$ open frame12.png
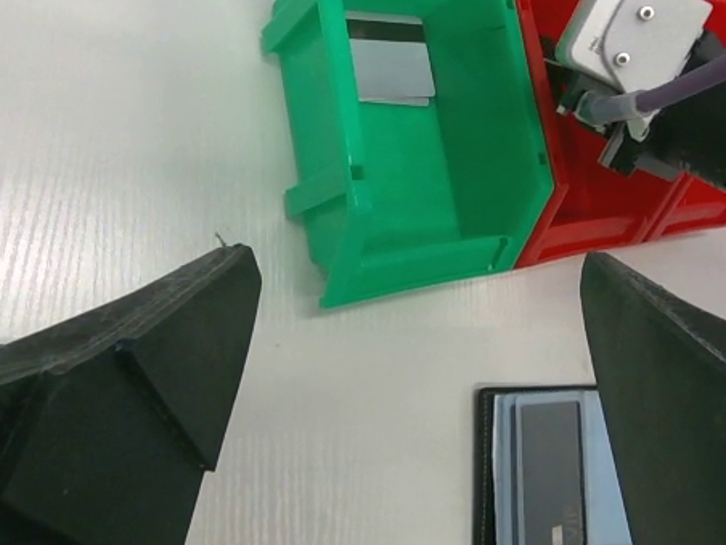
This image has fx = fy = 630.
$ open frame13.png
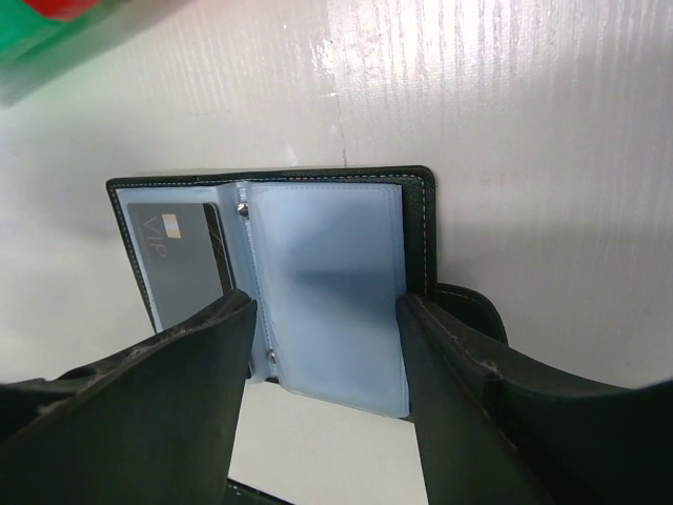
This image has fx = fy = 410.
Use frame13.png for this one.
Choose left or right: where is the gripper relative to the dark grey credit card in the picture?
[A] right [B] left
A
